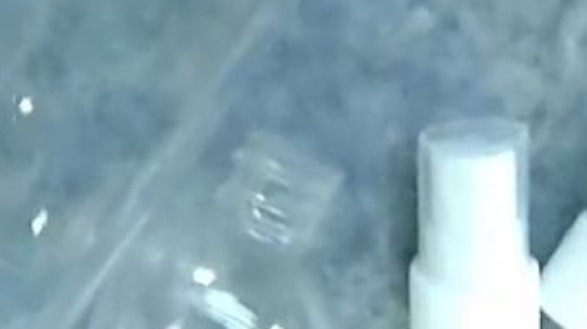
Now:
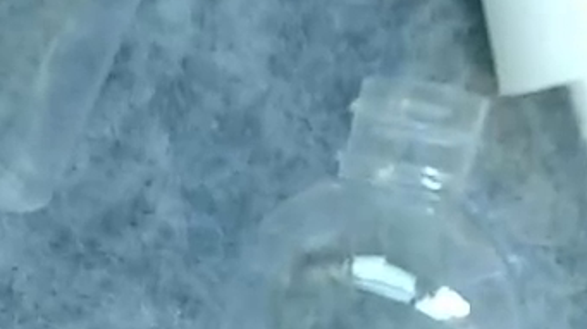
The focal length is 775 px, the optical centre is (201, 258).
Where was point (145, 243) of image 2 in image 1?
out of view
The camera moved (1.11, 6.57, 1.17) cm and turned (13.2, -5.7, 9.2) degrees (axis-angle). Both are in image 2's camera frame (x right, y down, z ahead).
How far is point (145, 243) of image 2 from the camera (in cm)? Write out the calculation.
Match in image 1: out of view, so can't triangulate
Depth ≈ 13.3 cm
